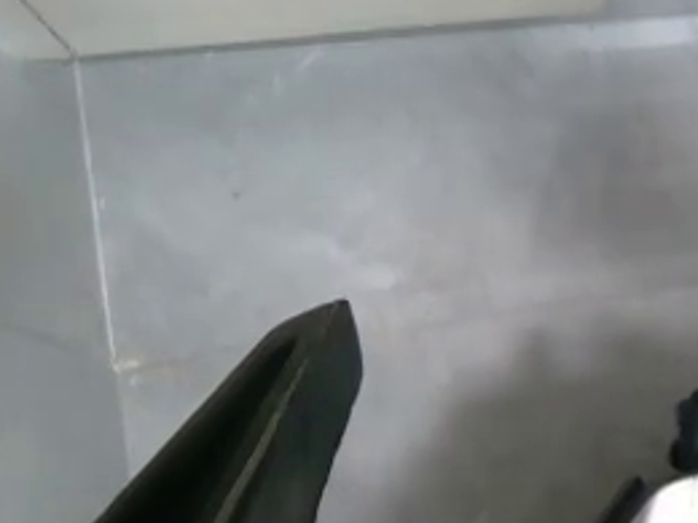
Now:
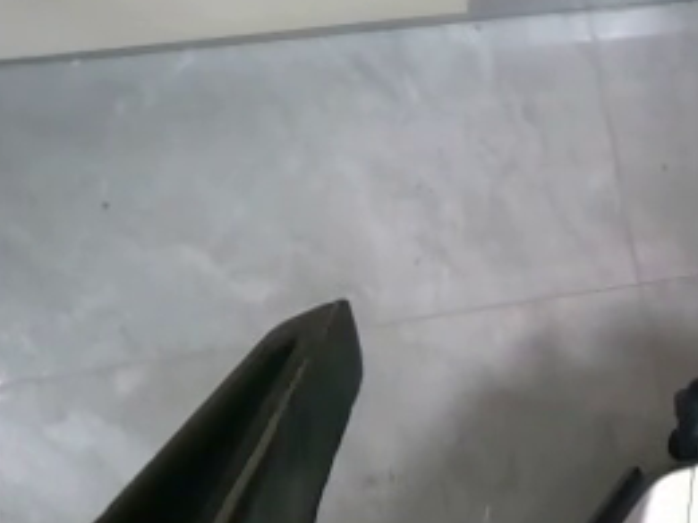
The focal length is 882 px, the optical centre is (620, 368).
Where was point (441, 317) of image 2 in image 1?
[556, 307]
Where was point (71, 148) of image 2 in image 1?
[205, 137]
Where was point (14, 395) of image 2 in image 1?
[152, 377]
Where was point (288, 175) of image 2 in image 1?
[411, 167]
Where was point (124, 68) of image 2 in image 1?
[257, 60]
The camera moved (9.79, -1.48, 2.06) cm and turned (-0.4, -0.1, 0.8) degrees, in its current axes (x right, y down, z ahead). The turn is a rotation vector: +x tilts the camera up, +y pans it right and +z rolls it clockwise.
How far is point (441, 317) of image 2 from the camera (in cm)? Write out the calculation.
Match in image 1: (556, 307)
Lens distortion: small
With the camera's turn undone = (556, 307) rotated by (0.4, 0.1, -0.8) degrees = (557, 302)
Parallax in x = 557 - 441 = 116 px
Pixels from centre = 557 - 620 = -63 px
Depth = (focal length * move right - pixels from centre * move ahead) / parallax = (882 * 9.79 - (-63) * 2.06) / 116 = (8634.78 - (-129.78)) / 116 = 8764.56 / 116 = 75.6 cm
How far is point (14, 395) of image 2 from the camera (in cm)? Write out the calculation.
Match in image 1: (152, 377)
Lens distortion: small
With the camera's turn undone = (152, 377) rotated by (0.4, 0.1, -0.8) degrees = (154, 377)
Parallax in x = 154 - 14 = 140 px
Pixels from centre = 154 - 620 = -466 px
Depth = (focal length * move right - pixels from centre * move ahead) / parallax = (882 * 9.79 - (-466) * 2.06) / 140 = (8634.78 - (-959.96)) / 140 = 9594.74 / 140 = 68.5 cm
